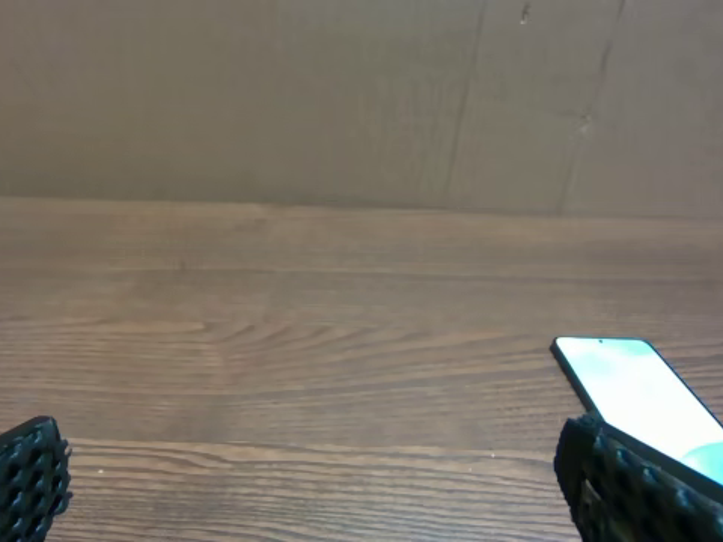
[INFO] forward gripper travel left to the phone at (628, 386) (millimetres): 198
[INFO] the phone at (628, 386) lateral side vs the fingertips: right
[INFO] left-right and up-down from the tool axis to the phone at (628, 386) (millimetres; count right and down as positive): (226, 148)
